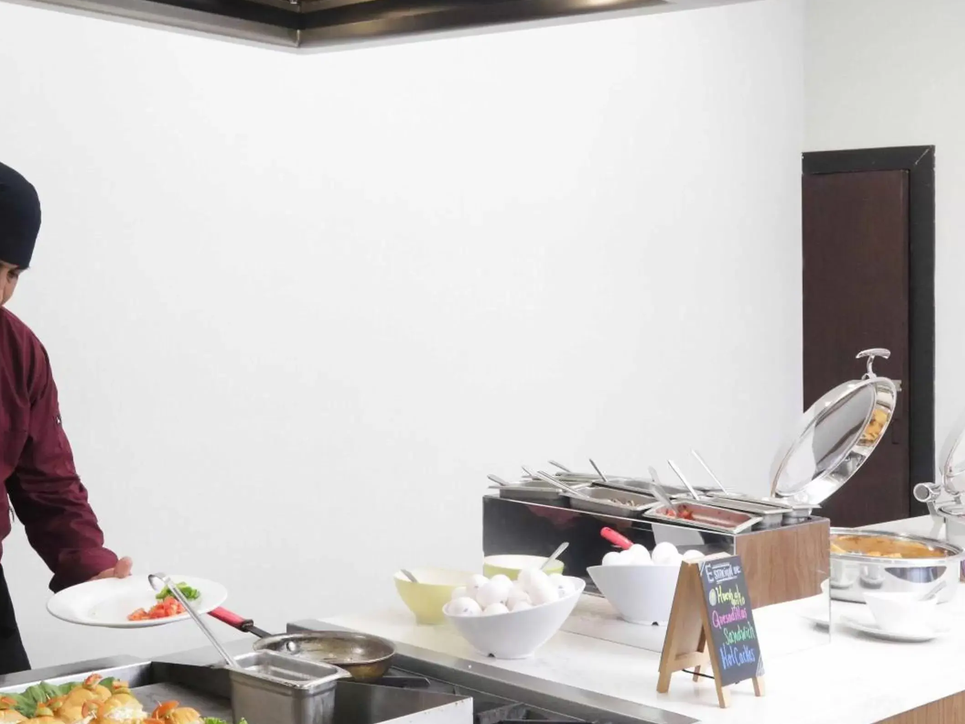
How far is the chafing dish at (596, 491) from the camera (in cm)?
238.1
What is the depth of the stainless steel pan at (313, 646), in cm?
184.3
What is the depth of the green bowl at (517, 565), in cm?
224.0
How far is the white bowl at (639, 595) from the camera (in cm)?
210.0
